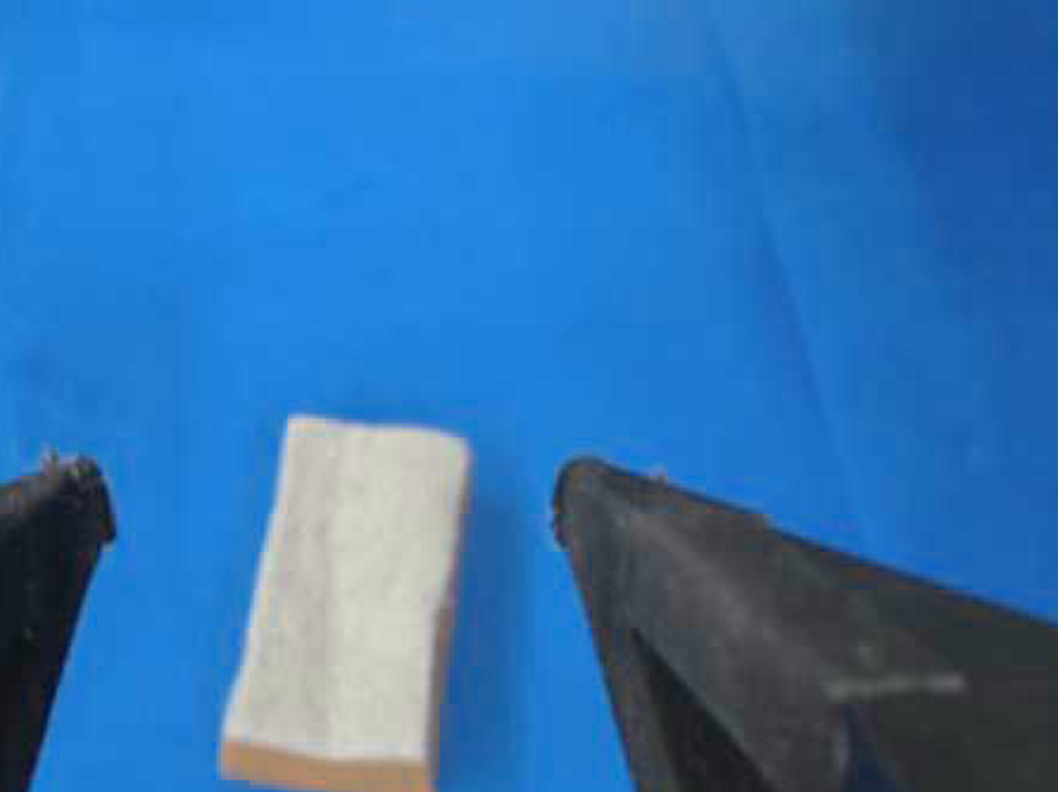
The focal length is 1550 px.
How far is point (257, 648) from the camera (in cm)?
41.9
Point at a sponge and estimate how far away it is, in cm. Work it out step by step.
Pixel: (348, 605)
Edge pixels: (253, 598), (450, 620)
Apparent size = √((450 − 253)² + (620 − 598)²) = 198 px
True size ≈ 5.5 cm
Distance = focal length × true size / apparent size = 1550 × 5.5 / 198 = 43.1 cm
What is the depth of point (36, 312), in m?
0.518
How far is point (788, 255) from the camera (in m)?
0.526
